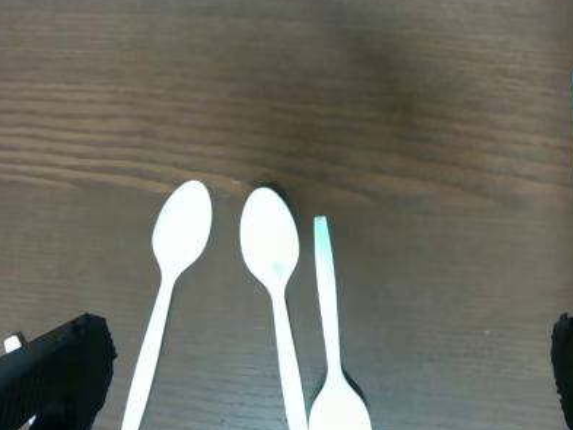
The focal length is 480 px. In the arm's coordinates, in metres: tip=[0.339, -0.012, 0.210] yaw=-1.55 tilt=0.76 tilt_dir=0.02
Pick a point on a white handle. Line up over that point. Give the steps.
White handle: pixel (292, 392)
Where the gripper would land: (323, 329)
Error right in the image ≈ -0.019 m
Error up in the image ≈ -0.038 m
Image right, in the arm's axes = (cos(yaw), sin(yaw)) = (cos(-1.55), sin(-1.55)) = (0.021, -1.000)
Image up, in the arm's axes = (-sin(yaw), cos(yaw)) = (1.000, 0.021)
Move = error right × image right + error up × image up = -0.019 × (0.021, -1.000) + (-0.038) × (1.000, 0.021) = (-0.038, 0.018) m
New position = tip + move = (0.339, -0.012) + (-0.038, 0.018) = (0.301, 0.006) m
Length of the move = √((-0.038)² + 0.018²) = 0.042 m
Lined up already (within 0.02 m)? 0.042 ≥ 0.02, so no
